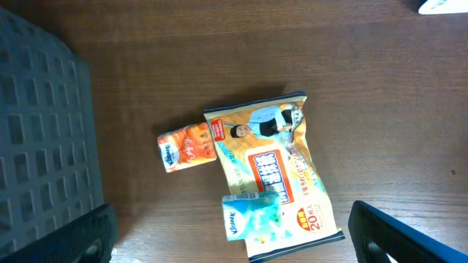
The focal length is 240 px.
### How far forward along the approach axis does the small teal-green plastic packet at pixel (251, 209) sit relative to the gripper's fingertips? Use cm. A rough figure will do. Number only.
15

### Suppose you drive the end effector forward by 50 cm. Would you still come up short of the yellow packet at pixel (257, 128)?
no

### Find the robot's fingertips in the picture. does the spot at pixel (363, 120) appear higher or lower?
higher

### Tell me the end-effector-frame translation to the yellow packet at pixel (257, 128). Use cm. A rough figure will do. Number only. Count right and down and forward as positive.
[3, 6, 20]

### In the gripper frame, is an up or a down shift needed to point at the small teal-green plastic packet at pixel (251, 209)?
down

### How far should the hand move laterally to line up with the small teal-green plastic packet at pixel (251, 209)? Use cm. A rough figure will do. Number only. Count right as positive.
2

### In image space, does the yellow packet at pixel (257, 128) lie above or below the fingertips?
above

